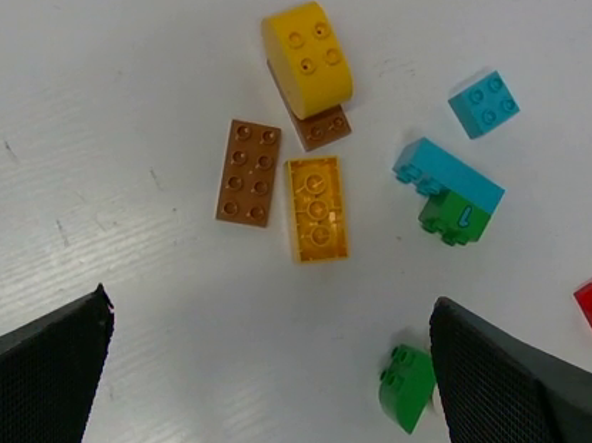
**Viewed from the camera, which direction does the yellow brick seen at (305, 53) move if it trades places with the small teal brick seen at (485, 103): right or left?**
right

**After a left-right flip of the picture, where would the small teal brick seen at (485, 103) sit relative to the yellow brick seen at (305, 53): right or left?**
left

